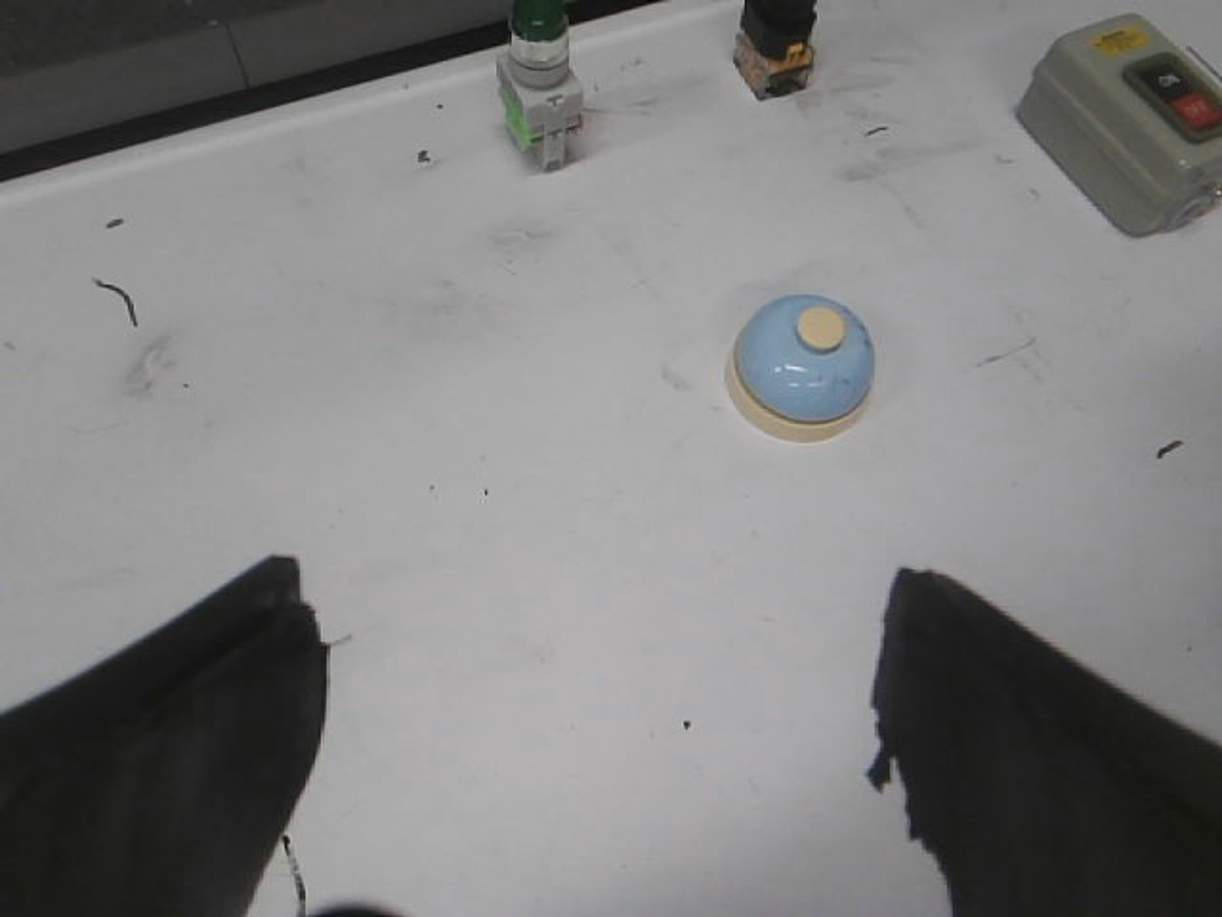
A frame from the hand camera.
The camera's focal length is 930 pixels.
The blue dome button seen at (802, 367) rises 43 mm from the tabletop.
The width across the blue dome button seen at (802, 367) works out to 59 mm.
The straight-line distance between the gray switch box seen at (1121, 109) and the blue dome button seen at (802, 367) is 210 mm.
